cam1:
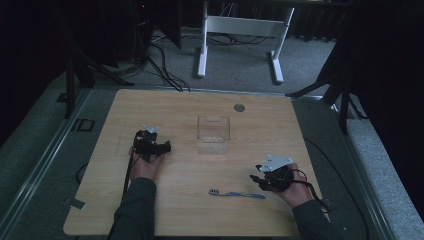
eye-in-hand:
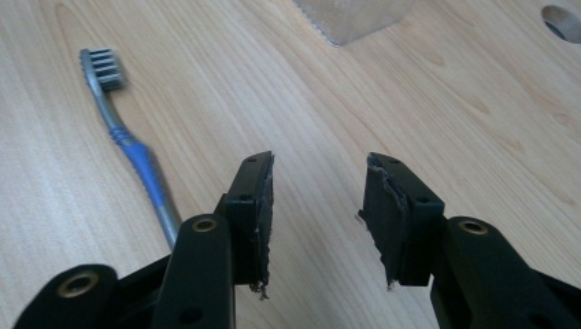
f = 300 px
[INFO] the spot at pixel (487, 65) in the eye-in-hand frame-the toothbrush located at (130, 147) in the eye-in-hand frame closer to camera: the toothbrush located at (130, 147) in the eye-in-hand frame
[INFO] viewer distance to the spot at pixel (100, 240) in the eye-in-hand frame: 0.14 m
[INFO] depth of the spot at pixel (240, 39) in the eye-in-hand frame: 0.21 m
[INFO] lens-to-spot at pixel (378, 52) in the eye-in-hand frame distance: 0.23 m
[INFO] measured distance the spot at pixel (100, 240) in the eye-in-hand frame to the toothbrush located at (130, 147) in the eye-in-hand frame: 0.05 m
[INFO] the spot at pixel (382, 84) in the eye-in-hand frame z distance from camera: 0.21 m
